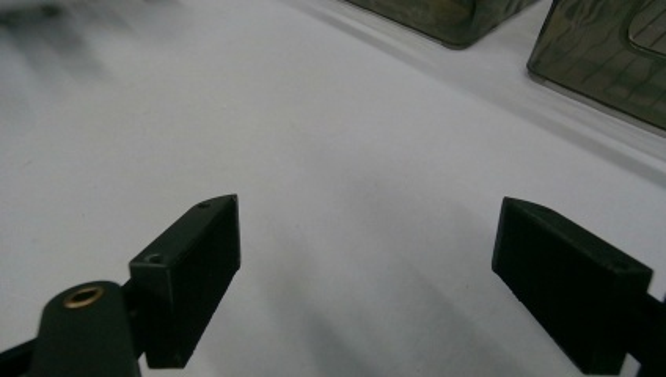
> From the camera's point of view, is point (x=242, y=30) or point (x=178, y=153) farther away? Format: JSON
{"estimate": "point (x=242, y=30)"}
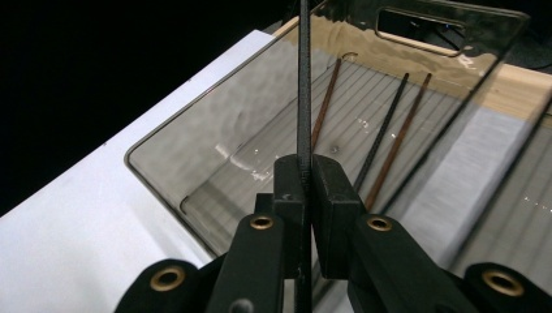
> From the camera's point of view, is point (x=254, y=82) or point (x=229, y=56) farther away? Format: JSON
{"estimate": "point (x=229, y=56)"}
